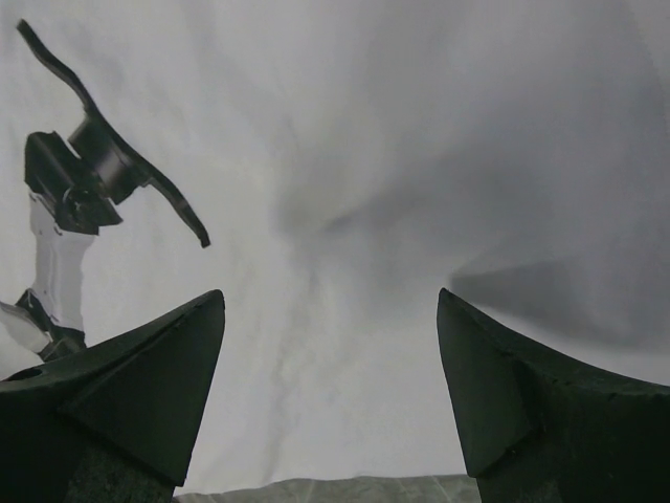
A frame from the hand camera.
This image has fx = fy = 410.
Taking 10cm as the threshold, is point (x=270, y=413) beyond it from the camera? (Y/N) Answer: Y.
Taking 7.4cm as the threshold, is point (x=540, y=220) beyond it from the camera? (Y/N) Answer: Y.
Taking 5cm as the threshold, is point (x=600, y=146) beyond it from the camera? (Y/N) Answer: Y.
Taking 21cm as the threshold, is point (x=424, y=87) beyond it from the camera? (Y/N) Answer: N.
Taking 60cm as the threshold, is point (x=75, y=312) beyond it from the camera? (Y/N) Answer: N.
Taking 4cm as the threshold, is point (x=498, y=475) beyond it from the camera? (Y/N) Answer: Y.
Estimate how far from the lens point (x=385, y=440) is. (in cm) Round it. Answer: 21cm.
